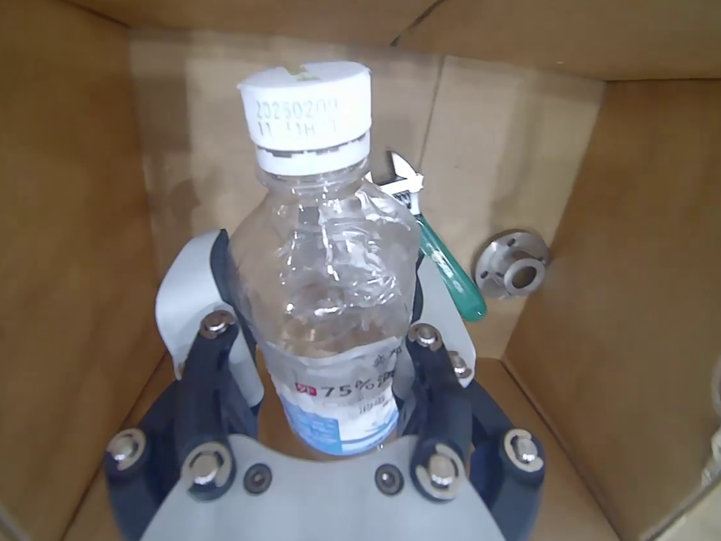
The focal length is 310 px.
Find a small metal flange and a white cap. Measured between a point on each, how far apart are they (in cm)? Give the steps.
Small metal flange: pixel (511, 265), depth: about 21.1 cm
White cap: pixel (307, 114), depth: about 7.2 cm
Gap across the image: about 13.7 cm
Depth gap = 21.1 - 7.2 = 13.9 cm
Straight-line distance = sqrt(gap across the image^2 + depth gap^2) = sqrt(13.7^2 + 13.9^2) = 19.5 cm
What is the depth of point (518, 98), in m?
0.19
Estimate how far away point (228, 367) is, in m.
0.09
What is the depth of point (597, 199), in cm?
18.8
